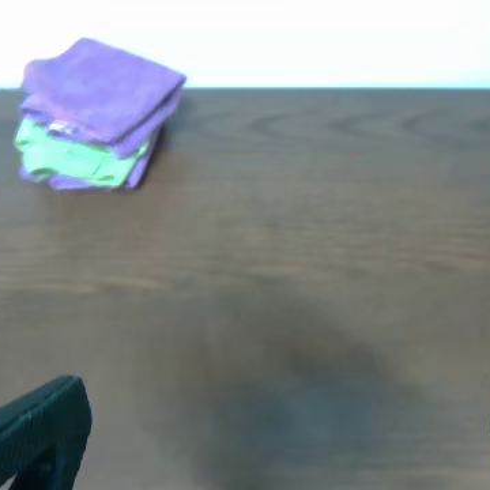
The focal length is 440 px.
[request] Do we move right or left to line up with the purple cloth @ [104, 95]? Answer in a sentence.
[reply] In this image, the purple cloth @ [104, 95] sits on the gripper's left.
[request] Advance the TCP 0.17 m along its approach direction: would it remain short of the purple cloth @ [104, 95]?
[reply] yes
